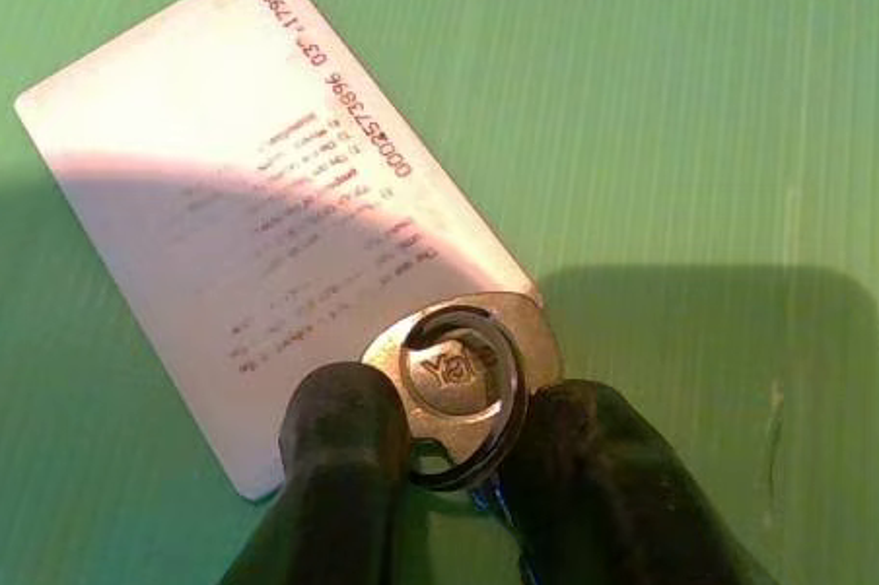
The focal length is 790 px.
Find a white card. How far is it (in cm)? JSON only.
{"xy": [265, 210], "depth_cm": 11.9}
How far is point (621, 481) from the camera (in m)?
0.078
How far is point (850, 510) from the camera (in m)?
0.098
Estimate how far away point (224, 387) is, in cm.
11.2
